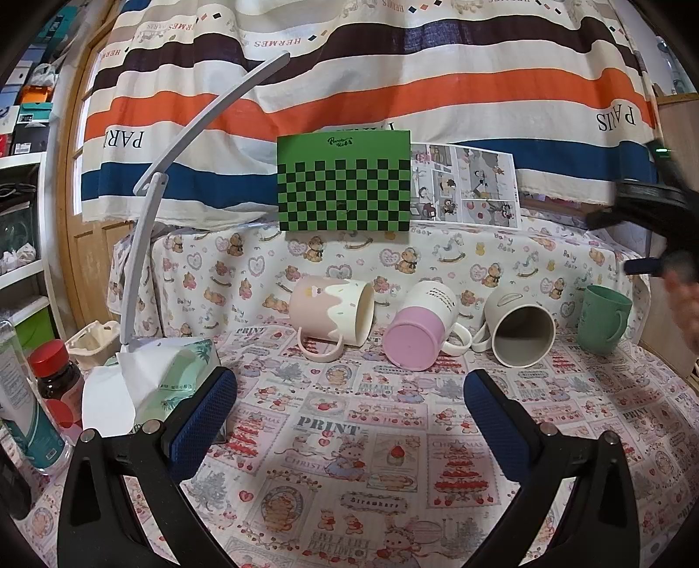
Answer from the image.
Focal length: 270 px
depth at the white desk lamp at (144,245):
235 millimetres
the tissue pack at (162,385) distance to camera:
153 millimetres
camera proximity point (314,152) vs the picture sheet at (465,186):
point (314,152)
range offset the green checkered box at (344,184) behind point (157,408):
176 millimetres
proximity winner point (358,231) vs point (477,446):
point (477,446)
